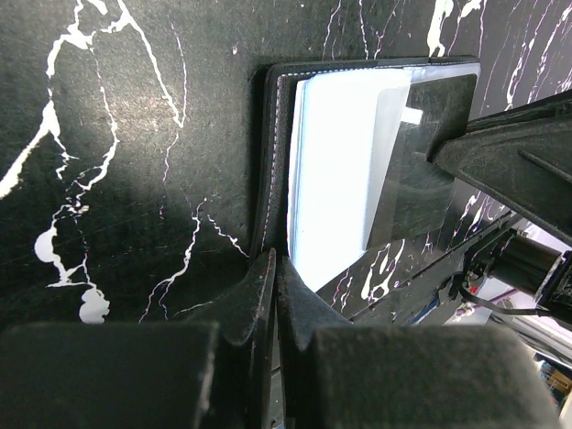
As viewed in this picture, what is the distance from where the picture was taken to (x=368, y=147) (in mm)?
152

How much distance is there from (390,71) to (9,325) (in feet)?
0.49

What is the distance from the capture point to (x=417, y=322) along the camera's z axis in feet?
1.17

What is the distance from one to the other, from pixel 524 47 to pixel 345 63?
19.9cm

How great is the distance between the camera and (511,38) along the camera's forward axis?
0.23m

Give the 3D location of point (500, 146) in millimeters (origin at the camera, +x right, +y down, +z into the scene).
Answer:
(97, -31, 163)

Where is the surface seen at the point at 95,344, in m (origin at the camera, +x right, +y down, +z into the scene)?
(-0.018, 0.012, 0.032)

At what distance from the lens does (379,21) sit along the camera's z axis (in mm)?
139

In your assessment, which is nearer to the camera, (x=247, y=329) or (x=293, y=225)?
(x=247, y=329)

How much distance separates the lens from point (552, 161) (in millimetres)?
159

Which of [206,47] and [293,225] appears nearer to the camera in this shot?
[206,47]

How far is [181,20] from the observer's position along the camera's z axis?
0.09m

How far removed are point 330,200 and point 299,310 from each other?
0.235 feet

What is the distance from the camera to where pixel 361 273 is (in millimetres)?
225

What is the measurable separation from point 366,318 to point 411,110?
0.548 ft

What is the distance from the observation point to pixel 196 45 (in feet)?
0.31

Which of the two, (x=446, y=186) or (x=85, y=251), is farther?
(x=446, y=186)

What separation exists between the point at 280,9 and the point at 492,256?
428mm

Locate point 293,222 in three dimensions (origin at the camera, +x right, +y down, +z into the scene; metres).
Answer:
(0.003, 0.003, 0.143)

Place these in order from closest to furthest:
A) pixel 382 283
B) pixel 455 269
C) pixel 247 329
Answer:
pixel 247 329 → pixel 382 283 → pixel 455 269

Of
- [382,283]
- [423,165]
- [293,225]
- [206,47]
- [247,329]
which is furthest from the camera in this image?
[382,283]

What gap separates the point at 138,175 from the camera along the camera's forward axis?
99 mm
